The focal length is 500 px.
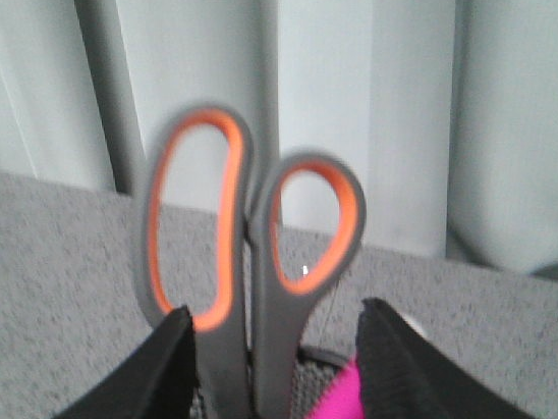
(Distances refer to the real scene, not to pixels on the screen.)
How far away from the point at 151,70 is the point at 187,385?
1.044 feet

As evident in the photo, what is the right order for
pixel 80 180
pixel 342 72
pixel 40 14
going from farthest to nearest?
pixel 80 180 > pixel 40 14 > pixel 342 72

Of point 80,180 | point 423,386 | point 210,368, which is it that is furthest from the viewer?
point 80,180

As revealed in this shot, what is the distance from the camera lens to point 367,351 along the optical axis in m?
0.10

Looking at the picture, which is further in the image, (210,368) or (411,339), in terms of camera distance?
(210,368)

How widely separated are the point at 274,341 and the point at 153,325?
0.123ft

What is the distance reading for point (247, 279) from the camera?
6.81 inches

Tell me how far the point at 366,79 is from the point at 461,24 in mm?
72

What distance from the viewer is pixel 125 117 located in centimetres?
42.9

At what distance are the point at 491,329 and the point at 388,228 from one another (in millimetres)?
102

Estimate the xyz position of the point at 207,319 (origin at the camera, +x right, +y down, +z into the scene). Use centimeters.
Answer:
(-2.2, 3.3, 15.2)

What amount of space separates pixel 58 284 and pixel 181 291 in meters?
0.08

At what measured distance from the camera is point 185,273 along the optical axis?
355 mm

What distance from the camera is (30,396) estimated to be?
0.27 metres

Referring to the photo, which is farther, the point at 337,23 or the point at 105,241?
the point at 105,241

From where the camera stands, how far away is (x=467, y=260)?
0.41m

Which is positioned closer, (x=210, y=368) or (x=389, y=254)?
(x=210, y=368)

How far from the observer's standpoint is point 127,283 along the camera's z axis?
1.132 feet

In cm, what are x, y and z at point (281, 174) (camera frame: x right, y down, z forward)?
(0.1, -1.1, 16.3)

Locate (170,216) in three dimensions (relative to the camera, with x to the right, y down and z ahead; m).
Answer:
(-0.090, 0.006, 0.416)

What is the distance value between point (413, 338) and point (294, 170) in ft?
0.28

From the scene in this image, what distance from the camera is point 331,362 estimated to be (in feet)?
0.56

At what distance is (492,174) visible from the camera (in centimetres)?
36.7
